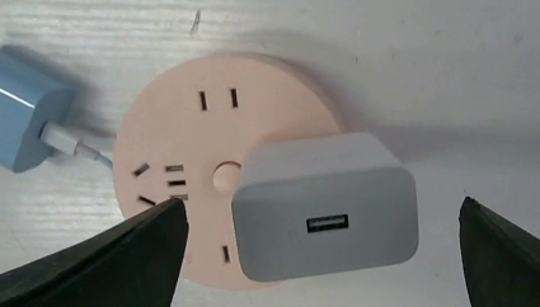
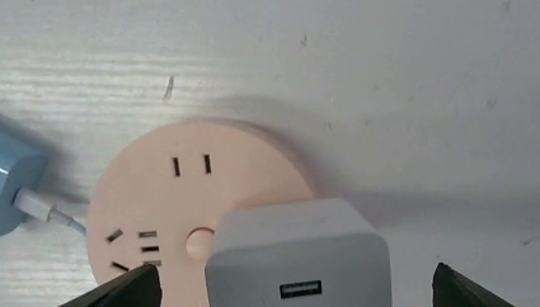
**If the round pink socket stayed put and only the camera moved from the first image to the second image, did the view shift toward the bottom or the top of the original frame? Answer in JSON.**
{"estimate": "the top"}

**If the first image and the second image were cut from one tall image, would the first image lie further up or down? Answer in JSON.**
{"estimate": "down"}

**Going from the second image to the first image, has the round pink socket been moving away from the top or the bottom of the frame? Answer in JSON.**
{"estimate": "the bottom"}

